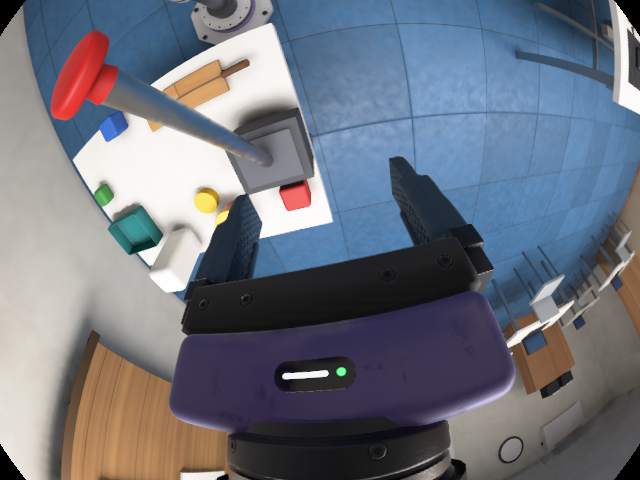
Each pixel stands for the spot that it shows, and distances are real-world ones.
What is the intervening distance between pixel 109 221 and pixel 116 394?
1.336 m

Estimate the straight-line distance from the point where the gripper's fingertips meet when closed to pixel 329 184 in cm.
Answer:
114.9

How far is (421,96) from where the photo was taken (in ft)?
2.993

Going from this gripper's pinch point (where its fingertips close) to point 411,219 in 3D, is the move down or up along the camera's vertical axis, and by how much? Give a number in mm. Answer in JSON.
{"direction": "down", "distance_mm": 21}

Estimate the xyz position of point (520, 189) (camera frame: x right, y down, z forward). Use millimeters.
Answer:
(1553, -391, 1261)

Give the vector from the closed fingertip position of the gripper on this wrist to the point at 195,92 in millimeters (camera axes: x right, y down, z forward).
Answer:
(-255, -269, 201)

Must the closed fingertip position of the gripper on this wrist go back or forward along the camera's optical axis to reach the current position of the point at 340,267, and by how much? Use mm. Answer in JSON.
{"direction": "back", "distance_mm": 82}

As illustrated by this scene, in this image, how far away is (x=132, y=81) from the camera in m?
0.081

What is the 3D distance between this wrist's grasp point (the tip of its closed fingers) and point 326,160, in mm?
1085

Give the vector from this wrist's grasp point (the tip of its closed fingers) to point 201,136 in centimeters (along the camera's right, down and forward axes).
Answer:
(-11.1, -6.5, 2.9)

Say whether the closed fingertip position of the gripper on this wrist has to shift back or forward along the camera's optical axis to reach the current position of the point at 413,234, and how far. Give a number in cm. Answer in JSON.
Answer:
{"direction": "back", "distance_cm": 3.7}

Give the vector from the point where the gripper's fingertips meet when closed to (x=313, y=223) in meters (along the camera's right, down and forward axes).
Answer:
(-0.018, -0.012, 0.460)

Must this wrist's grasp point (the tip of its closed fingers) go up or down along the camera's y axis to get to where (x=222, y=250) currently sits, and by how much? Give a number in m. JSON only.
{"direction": "down", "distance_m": 0.037}

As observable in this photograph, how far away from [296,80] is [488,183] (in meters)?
1.366

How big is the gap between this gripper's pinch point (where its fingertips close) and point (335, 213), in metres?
1.261

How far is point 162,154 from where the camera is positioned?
1.450 ft

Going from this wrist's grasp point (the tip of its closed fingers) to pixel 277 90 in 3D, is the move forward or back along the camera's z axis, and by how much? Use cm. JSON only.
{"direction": "forward", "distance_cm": 22.9}

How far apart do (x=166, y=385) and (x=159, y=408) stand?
0.710ft

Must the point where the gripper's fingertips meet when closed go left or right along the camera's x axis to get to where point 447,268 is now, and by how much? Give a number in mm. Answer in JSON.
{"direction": "right", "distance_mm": 35}

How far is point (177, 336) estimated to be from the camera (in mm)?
1851
